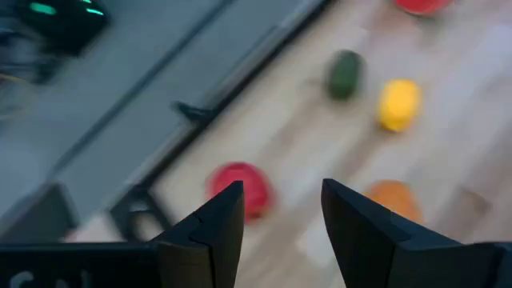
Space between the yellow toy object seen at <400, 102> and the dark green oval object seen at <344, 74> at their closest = 3.7 centimeters
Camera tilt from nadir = 30 degrees
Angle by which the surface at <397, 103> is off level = 9 degrees
